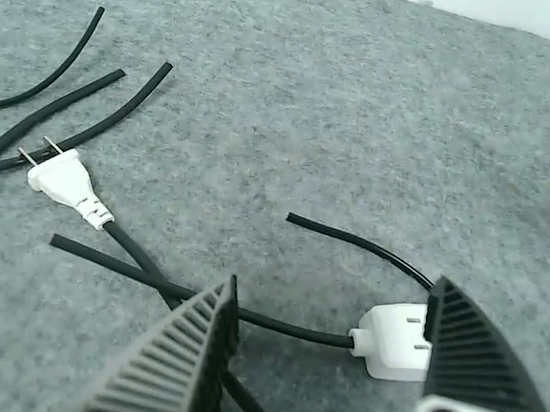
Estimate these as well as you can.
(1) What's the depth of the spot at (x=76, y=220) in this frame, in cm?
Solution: Looks like 19.8cm.
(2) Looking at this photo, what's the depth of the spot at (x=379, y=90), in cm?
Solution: Estimated at 32.0cm.
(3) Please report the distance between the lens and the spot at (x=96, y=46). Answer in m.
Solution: 0.272m.
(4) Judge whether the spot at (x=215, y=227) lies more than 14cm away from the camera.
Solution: Yes.
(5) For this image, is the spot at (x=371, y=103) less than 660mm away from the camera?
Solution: Yes.
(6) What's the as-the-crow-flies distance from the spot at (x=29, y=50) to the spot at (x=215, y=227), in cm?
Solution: Estimated: 15.3cm.
